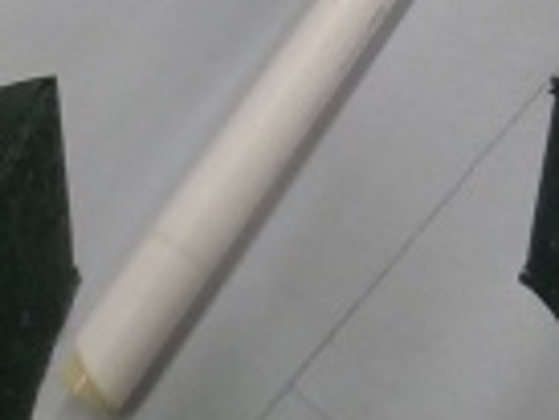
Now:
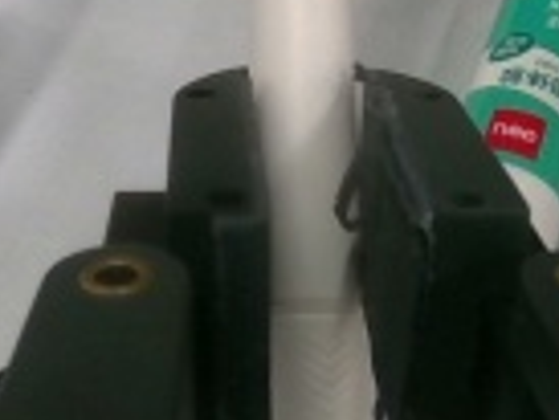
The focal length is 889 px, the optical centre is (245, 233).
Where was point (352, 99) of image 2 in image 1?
moved
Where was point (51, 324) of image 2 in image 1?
on the gripper
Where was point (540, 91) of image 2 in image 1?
out of view
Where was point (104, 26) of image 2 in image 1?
out of view
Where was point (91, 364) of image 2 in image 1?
on the gripper
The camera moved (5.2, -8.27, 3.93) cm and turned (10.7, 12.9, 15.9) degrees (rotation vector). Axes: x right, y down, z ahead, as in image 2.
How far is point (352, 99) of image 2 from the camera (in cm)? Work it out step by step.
Same point in image 1: it moved, so can't triangulate
Estimated depth ≈ 9.9 cm
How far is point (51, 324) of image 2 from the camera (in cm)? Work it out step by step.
Same point in image 1: it moves with the camera, so can't triangulate
Estimated depth ≈ 7.2 cm
